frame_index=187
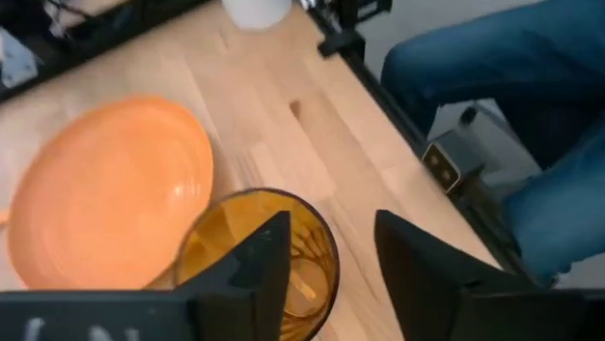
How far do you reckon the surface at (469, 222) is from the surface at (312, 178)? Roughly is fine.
0.17 m

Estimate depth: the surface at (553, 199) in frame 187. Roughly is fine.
0.28 m

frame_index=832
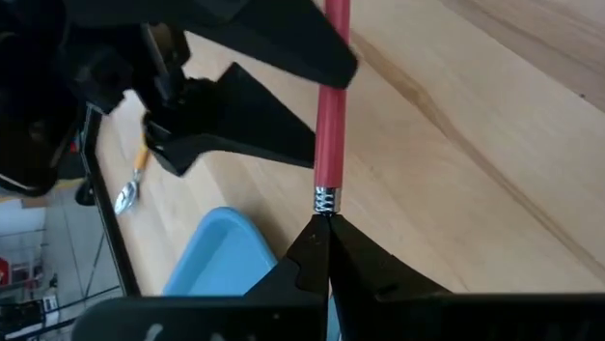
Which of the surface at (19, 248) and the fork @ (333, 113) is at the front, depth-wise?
The fork @ (333, 113)

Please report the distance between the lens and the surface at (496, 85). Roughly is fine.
0.15 m

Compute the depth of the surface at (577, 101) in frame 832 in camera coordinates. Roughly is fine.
0.13 m

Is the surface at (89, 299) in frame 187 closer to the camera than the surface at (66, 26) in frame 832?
Yes

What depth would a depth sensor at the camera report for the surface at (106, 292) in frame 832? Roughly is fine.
3.49 m

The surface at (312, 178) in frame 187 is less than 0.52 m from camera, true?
Yes

